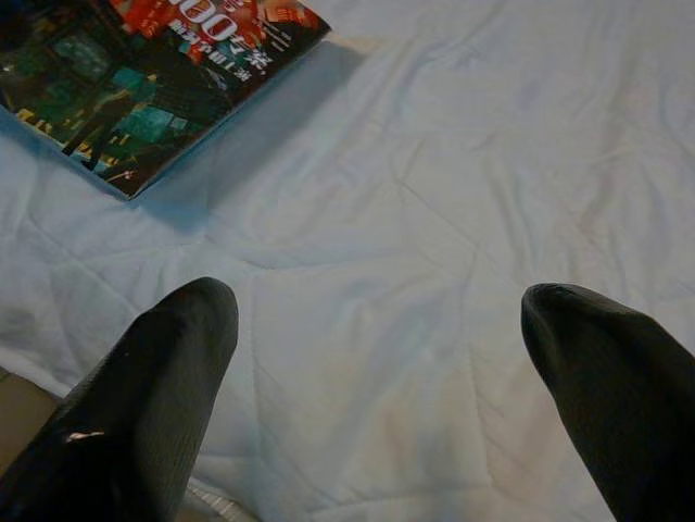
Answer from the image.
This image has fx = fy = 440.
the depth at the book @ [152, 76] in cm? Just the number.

27.2

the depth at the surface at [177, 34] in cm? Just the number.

28.9

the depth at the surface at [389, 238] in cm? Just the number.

24.4

